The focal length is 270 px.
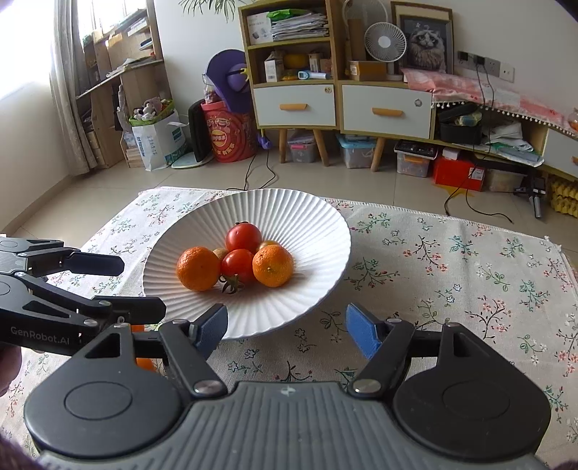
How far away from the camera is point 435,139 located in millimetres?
882

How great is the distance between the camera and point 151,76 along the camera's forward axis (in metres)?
1.340

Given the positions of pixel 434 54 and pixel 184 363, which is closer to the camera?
pixel 184 363

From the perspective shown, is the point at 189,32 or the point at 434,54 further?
the point at 189,32

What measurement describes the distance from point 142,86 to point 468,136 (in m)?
1.800

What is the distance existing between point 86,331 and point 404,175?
1.188m

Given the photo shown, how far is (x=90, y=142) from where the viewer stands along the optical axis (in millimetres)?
1631

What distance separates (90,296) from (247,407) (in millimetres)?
342

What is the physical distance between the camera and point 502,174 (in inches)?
32.81

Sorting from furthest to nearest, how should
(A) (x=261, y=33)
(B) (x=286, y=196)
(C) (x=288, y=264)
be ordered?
(A) (x=261, y=33), (B) (x=286, y=196), (C) (x=288, y=264)

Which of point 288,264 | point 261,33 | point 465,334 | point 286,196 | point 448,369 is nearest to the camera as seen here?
point 448,369

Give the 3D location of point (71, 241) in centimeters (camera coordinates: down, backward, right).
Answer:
(-2.0, -103.0, -108.1)

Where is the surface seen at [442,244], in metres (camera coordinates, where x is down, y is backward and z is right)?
(-0.001, -0.277, 0.182)

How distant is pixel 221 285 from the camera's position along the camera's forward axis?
260mm

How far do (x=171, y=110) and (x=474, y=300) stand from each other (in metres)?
1.709

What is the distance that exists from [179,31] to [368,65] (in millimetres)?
1145

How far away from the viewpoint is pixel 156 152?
4.608ft

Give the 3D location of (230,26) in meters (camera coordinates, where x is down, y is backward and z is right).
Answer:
(-1.111, -1.009, -0.285)

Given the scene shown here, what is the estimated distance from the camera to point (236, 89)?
1097mm

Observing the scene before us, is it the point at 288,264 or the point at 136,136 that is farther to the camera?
the point at 136,136

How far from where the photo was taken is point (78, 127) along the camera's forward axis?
1.483 metres

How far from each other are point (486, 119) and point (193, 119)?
4.360ft

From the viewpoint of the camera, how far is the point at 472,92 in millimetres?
699
